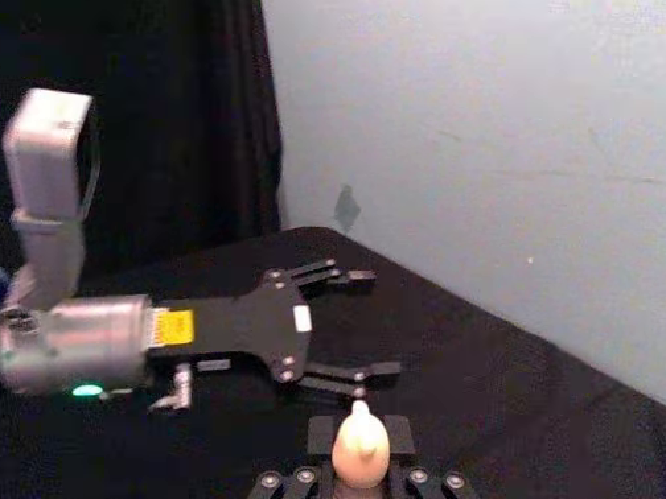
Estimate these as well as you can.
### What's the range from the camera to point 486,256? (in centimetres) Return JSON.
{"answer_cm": 56.3}

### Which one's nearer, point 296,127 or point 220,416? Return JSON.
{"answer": "point 220,416"}

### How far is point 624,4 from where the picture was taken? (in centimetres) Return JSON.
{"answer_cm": 38.1}

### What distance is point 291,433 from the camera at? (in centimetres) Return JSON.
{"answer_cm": 41.8}

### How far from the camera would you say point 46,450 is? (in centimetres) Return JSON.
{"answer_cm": 41.0}

